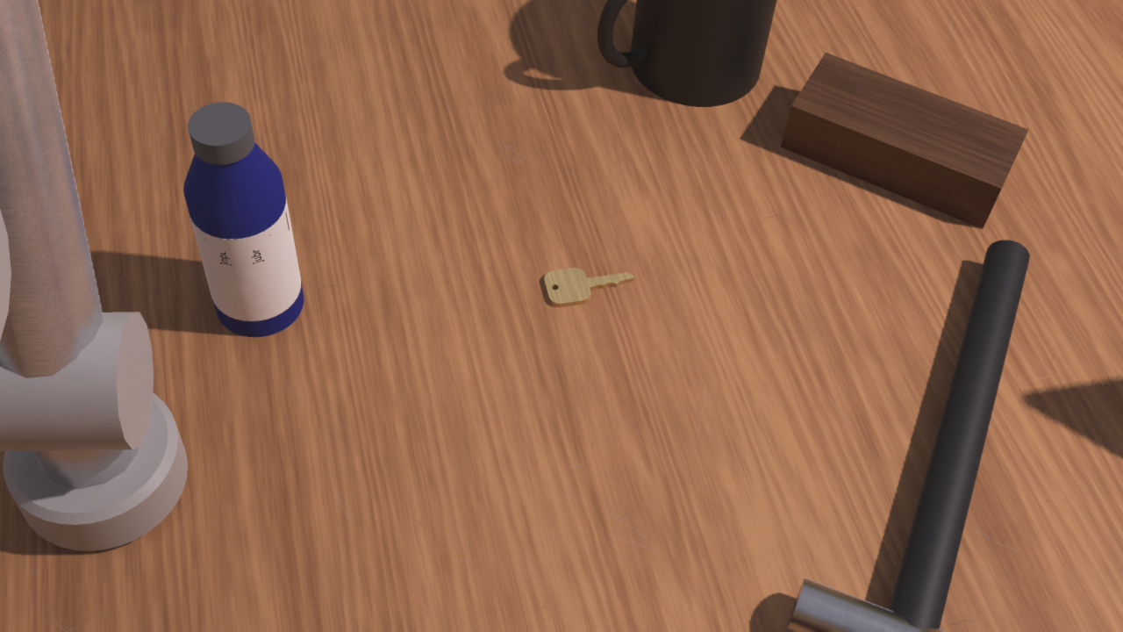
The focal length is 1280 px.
### Need the camera-distance difference: the block at x=903, y=139 minus the bottle at x=241, y=224. Tell me briefly.
Looks like 14.3 centimetres.

### Need the camera-distance difference: point x=712, y=25 minus point x=976, y=434. Tell me briefly.
Looks like 12.1 centimetres.

### Is the key at x=577, y=285 nearer than 100 centimetres to the camera or not?
Yes

### So how far is the key at x=577, y=285 from the bottle at x=241, y=224? Tell me briefly.
Around 20.0 centimetres.

### Point x=650, y=278 and point x=936, y=498: which is further from the camera? Answer in a sentence.
That's point x=650, y=278.

### Point x=1001, y=364 is it farther from camera than point x=3, y=149?
Yes

